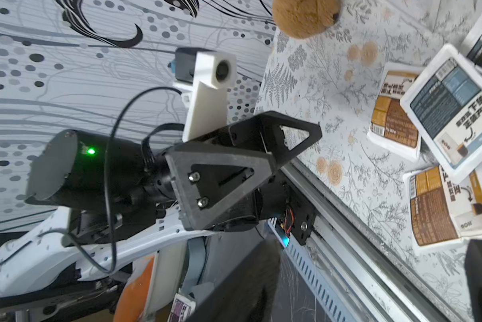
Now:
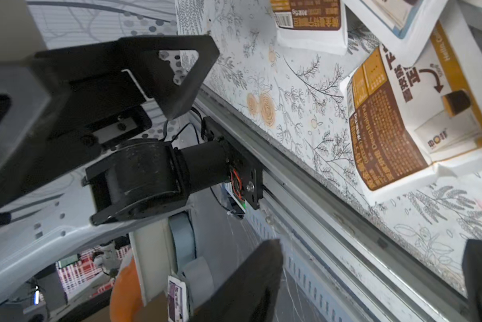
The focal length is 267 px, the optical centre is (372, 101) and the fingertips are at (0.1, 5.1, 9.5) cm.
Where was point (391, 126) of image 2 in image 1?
[440, 212]
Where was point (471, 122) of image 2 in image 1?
out of view
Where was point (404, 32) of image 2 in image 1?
[456, 167]
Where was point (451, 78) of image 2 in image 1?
[476, 196]
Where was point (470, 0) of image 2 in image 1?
out of view
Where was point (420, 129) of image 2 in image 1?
[457, 217]
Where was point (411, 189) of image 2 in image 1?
[441, 250]
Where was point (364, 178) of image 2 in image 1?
[416, 237]
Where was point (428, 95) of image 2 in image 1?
[464, 201]
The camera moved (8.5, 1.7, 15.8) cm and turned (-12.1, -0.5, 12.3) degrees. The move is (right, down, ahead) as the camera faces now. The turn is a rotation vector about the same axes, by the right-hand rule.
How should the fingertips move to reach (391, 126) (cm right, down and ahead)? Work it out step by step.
In image 1: (440, 212)
Lens distortion: small
Without the rotation = (440, 212) rotated by (12.1, 0.5, -12.3) degrees = (454, 135)
Parallax in x = 454 - 391 = 63 px
Pixels from centre = 454 - 372 = 82 px
Depth = (focal length * move right - pixels from centre * move ahead) / parallax = (267 * 8.5 - 82 * 15.8) / 63 = (2269.5 - 1295.6) / 63 = 973.9 / 63 = 15.5 cm
Right of the camera = (x - centre x) * depth / focal length = (391 - 372) * 15.5 / 267 = 1.1 cm
Down from the camera = (y - centre y) * depth / focal length = (126 - 101) * 15.5 / 267 = 1.5 cm
Offset = (right, down, depth) - fingertips = (1.1, 1.5, 15.5) - (0.1, 5.1, 9.5) = (1.0, -3.6, 6.0) cm
If I closed now, would that point be between the fingertips? no
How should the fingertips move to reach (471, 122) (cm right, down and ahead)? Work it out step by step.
In image 1: out of view, so can't triangulate
Depth by eye ~ 12.7 cm
Right of the camera = (x - centre x) * depth / focal length = (471 - 372) * 12.7 / 267 = 4.7 cm
Down from the camera = (y - centre y) * depth / focal length = (122 - 101) * 12.7 / 267 = 1.0 cm
Offset = (right, down, depth) - fingertips = (4.7, 1.0, 12.7) - (0.1, 5.1, 9.5) = (4.6, -4.1, 3.2) cm
If I closed now, would that point be between the fingertips? no
